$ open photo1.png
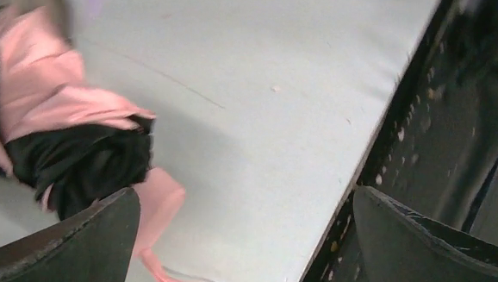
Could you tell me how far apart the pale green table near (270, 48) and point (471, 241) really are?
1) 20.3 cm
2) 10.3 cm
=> 1)
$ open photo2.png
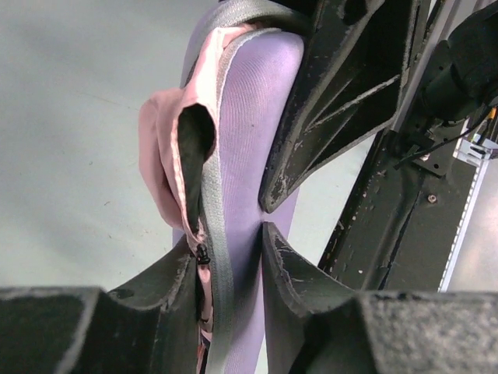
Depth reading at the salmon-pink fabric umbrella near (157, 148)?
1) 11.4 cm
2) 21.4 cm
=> 1)
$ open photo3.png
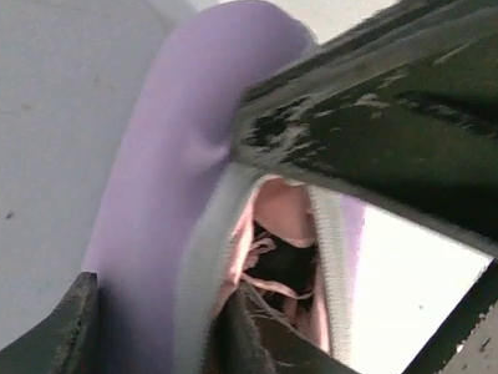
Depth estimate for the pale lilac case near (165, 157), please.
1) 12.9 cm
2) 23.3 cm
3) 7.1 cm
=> 1)
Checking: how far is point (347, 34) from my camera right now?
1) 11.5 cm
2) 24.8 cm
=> 1)
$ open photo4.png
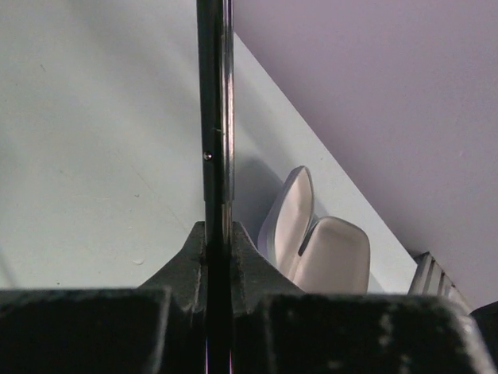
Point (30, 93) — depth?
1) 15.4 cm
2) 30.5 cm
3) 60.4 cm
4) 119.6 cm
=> 2)
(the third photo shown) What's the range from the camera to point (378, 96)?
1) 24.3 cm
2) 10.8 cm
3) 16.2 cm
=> 2)
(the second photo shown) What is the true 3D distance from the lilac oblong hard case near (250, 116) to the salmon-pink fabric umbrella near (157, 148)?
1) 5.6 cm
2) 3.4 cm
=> 2)
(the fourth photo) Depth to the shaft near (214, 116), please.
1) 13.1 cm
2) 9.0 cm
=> 2)
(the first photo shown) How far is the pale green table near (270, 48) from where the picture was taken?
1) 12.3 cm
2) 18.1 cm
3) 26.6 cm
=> 3)
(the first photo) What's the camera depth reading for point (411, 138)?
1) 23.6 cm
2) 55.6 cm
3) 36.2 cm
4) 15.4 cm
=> 1)
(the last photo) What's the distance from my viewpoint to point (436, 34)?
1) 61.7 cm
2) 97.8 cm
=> 1)
